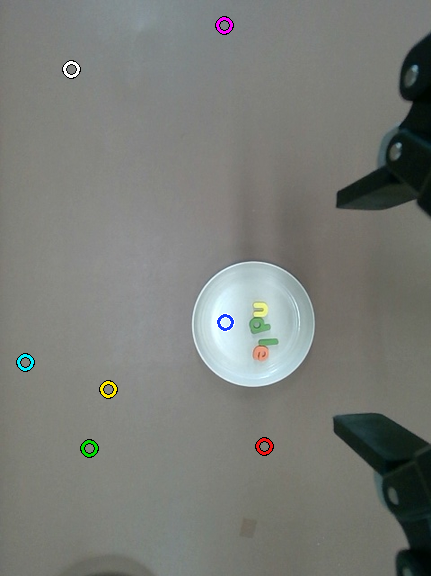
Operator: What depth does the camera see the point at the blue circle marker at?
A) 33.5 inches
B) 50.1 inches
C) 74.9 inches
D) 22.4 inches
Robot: D) 22.4 inches
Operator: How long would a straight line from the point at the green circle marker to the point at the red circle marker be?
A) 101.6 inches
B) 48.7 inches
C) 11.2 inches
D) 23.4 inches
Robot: C) 11.2 inches
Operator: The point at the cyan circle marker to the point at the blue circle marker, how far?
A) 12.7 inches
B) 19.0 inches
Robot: A) 12.7 inches
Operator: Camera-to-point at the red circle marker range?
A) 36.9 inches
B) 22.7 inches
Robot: B) 22.7 inches
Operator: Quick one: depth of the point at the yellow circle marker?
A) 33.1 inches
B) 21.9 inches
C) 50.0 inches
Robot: B) 21.9 inches
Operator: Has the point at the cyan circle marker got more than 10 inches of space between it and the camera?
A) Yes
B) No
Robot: A) Yes
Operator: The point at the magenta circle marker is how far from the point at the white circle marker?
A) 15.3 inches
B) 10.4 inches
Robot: B) 10.4 inches
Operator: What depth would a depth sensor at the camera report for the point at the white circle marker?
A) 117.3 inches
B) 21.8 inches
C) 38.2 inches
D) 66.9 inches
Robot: B) 21.8 inches
